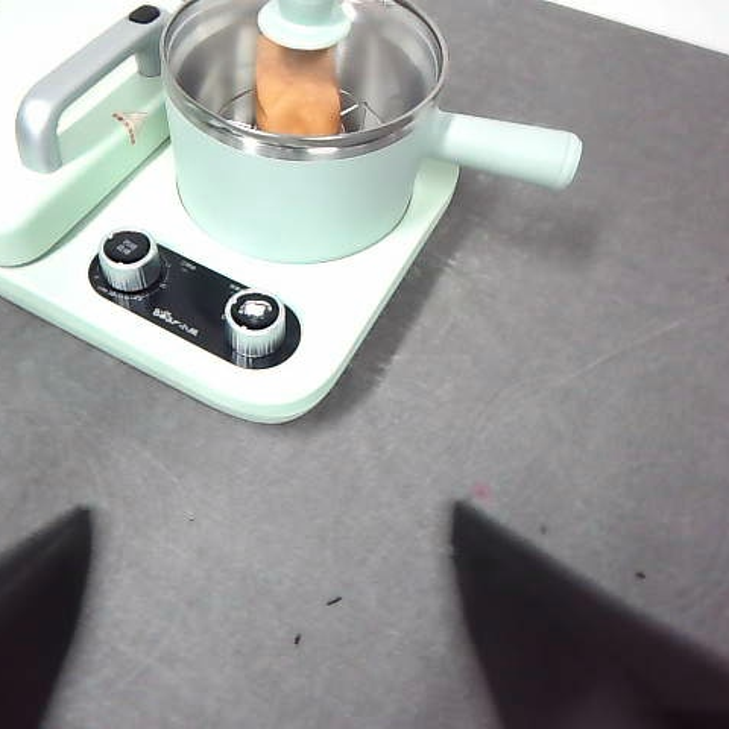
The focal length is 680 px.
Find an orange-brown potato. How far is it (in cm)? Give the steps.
Position in the image: (298, 88)
Endpoints: (255, 85), (336, 85)
Size in the image = 336 - 255 = 81 px
Actual size ≈ 4.5 cm
Distance = focal length × actual size / size in the image = 680 × 4.5 / 81 = 37.8 cm
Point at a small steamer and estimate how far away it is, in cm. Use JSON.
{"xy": [295, 192], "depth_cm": 36.2}
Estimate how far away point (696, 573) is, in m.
0.367
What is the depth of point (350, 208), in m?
0.379
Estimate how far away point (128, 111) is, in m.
0.431
